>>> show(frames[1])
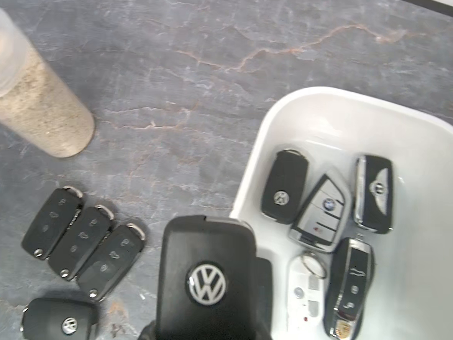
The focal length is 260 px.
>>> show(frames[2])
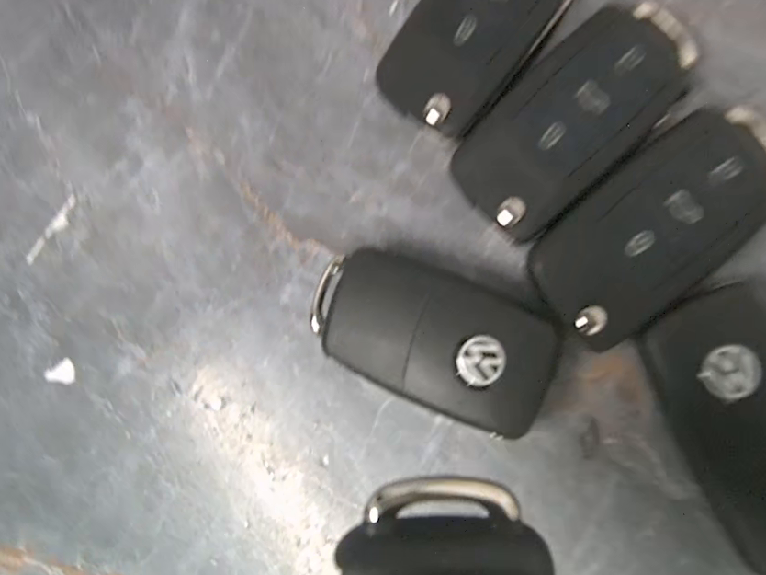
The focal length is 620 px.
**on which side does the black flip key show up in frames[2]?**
right

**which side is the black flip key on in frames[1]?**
left

